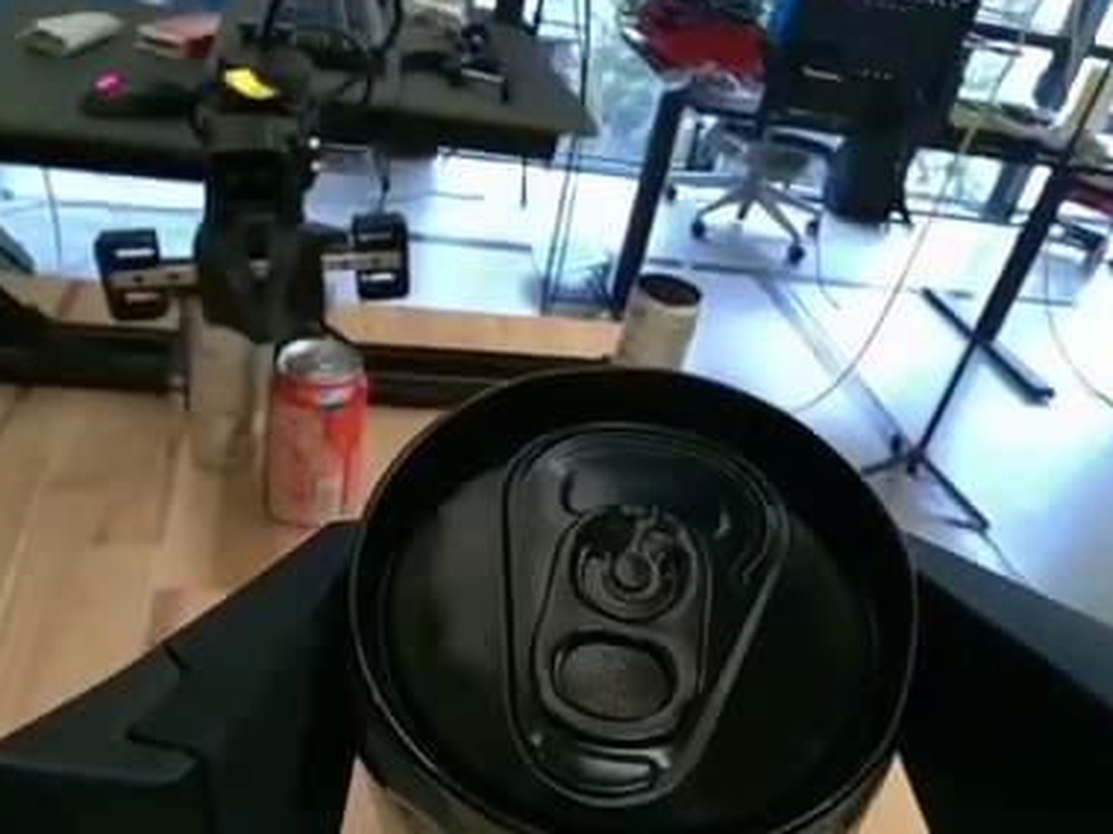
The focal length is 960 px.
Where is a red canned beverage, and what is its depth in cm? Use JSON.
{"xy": [318, 383], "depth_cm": 61.2}
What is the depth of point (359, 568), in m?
0.092
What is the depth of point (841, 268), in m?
3.694
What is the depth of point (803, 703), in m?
0.089
